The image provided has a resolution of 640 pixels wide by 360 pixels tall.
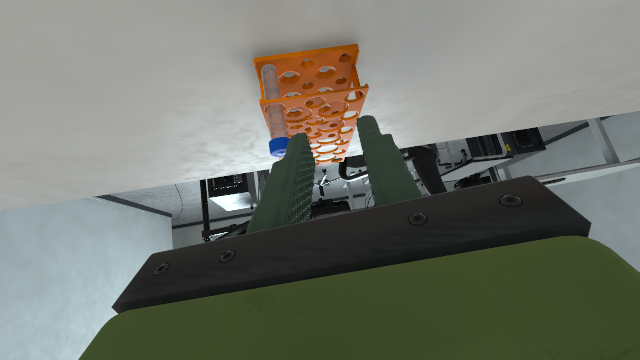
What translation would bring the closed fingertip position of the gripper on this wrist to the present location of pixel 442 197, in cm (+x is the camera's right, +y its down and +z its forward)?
(2.1, 3.0, -11.2)

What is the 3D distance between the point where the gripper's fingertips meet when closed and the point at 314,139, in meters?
0.153

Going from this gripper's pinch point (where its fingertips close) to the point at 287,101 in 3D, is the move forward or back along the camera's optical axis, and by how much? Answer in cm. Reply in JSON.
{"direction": "forward", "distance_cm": 5.7}

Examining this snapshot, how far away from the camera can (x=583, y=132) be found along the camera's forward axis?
3532 mm

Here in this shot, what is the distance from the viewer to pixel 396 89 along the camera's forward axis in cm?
34.8

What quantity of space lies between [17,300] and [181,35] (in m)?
2.575

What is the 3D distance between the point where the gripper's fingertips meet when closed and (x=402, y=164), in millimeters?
78

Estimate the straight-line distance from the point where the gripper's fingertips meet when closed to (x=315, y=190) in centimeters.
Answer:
426.7

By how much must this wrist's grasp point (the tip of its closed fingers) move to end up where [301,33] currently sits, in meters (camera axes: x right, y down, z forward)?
(-0.025, -0.096, 0.047)

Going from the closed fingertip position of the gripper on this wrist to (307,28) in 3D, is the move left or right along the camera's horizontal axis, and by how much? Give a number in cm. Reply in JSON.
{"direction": "left", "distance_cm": 2.0}

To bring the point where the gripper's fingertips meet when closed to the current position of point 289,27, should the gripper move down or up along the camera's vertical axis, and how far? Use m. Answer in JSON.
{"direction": "up", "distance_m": 0.096}

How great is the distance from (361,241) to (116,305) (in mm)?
65

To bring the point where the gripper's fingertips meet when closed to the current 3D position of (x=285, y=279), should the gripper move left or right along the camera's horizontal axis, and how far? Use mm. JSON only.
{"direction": "left", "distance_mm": 18}

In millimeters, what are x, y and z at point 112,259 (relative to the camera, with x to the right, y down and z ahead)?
(-2031, 778, 2740)

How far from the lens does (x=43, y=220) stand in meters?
2.067

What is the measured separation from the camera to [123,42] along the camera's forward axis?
20.8 cm

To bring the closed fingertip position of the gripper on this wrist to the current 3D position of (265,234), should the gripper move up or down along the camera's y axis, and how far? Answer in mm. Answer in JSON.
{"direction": "down", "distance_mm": 41}

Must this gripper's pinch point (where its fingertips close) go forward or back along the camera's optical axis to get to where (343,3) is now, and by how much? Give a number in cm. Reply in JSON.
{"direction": "forward", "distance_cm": 2.6}

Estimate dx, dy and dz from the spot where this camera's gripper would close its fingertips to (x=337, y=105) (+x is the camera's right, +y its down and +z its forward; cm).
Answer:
(1.2, -6.8, 16.6)

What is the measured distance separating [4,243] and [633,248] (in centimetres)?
577.3
